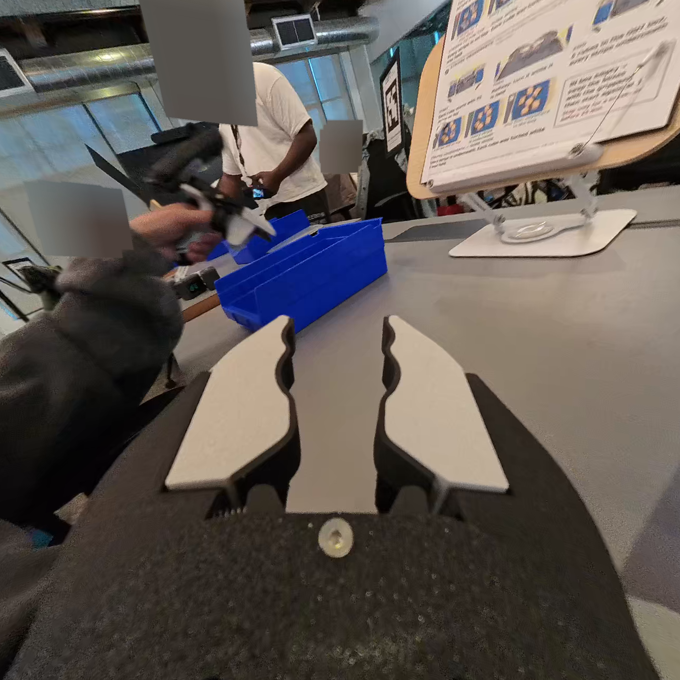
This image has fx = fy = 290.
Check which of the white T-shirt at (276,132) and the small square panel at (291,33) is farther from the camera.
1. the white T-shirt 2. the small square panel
2. the small square panel
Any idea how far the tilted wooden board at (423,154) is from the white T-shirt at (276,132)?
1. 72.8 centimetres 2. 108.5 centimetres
2. 108.5 centimetres
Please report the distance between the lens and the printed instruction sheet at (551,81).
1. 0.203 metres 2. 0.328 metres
2. 0.328 metres
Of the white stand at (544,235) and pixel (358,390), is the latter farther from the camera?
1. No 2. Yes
1. No
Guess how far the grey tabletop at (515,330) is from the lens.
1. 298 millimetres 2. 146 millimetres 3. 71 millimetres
1. 298 millimetres
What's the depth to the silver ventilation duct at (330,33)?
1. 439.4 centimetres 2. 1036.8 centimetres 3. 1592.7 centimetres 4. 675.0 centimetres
1. 439.4 centimetres
